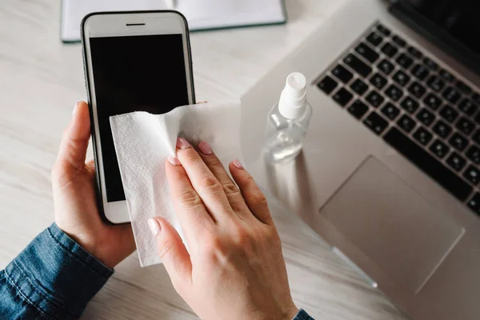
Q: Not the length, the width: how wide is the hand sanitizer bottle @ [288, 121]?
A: 3.3 centimetres.
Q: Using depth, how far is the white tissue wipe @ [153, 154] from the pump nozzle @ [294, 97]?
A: 10.9 centimetres.
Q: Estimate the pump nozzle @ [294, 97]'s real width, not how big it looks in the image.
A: 1.7 centimetres.
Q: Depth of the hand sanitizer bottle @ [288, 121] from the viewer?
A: 52.4 centimetres.
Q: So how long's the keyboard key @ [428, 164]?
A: 8.5 centimetres.
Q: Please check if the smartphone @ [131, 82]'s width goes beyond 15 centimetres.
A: No.
